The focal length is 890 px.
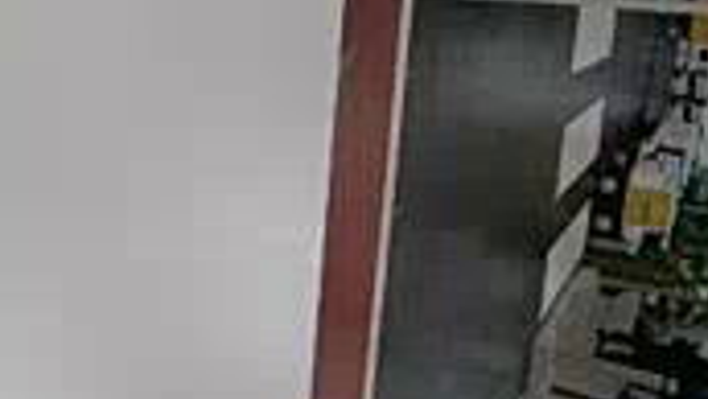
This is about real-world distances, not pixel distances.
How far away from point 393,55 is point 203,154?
8.802ft

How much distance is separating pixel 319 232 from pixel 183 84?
213 mm

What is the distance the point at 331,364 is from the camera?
9.942 ft

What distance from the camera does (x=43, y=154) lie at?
328 mm

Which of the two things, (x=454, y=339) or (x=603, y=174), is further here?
(x=603, y=174)

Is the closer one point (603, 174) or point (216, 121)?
point (216, 121)

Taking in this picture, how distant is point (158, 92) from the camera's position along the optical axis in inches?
15.48

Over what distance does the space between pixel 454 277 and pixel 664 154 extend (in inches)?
222.79

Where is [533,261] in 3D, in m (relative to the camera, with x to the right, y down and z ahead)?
(1.127, 0.381, 6.129)

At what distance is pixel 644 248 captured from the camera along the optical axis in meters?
8.77

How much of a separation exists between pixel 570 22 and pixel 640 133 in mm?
4320

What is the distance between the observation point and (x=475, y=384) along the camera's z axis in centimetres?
505.4

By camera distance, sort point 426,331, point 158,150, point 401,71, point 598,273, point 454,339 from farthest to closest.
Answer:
point 598,273, point 454,339, point 426,331, point 401,71, point 158,150

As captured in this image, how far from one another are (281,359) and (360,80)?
2308mm

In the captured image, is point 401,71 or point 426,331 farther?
point 426,331

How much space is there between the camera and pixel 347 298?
3058 mm

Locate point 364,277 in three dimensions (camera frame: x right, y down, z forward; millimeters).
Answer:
(22, 262, 3160)

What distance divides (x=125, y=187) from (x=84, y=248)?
0.04 metres

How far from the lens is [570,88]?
6.33 m

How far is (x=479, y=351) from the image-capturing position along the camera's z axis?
5.00 metres

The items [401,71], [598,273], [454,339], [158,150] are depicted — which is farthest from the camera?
[598,273]

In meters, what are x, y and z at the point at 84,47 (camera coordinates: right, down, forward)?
(-0.106, -0.060, 0.338)

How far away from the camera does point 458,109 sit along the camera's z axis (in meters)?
3.92
